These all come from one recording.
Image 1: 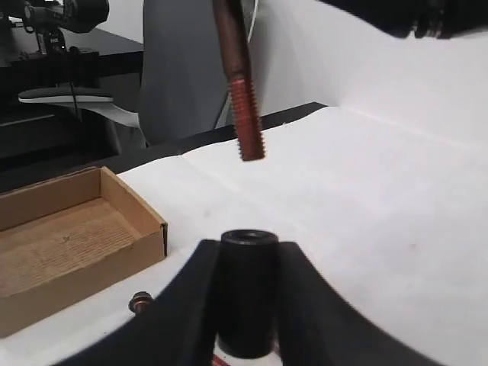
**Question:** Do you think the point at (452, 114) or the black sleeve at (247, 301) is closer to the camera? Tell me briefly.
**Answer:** The black sleeve at (247, 301) is nearer the lens.

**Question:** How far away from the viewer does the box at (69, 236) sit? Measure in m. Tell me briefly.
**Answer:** The box at (69, 236) sits about 0.401 m away.

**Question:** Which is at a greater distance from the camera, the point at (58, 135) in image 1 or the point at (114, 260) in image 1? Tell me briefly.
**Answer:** Farther: the point at (58, 135) in image 1

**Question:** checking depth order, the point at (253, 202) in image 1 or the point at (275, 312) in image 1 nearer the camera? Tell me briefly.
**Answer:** The point at (275, 312) in image 1 is closer.

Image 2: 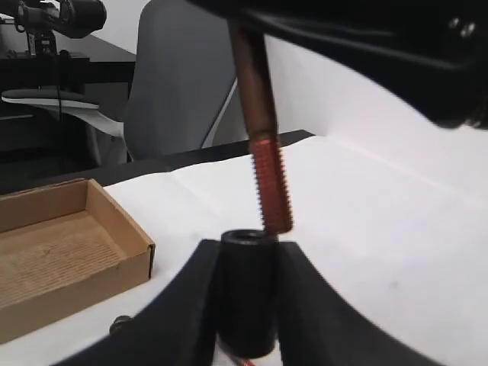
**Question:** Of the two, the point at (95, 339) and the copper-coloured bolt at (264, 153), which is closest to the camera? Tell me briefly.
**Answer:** The nearer one is the copper-coloured bolt at (264, 153).

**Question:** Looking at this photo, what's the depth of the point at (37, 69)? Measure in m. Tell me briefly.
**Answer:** It's roughly 1.128 m from the lens.

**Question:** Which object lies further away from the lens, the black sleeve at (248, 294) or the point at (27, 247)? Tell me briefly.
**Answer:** The more distant is the point at (27, 247).

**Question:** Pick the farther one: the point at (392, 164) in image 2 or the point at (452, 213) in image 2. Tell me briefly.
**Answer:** Looks like the point at (392, 164) in image 2.

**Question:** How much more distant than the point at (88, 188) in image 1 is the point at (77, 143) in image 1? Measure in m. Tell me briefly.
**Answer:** Around 1.698 m, I think.

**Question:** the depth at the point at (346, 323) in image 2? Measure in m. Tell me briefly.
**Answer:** About 0.073 m.

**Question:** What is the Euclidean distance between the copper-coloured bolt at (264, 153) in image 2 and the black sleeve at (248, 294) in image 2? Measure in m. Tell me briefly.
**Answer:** ~0.039 m

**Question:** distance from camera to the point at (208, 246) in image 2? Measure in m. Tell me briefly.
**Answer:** The depth is 0.109 m.

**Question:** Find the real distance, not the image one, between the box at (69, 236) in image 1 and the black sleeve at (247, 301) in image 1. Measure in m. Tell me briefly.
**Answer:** 0.354 m or so.

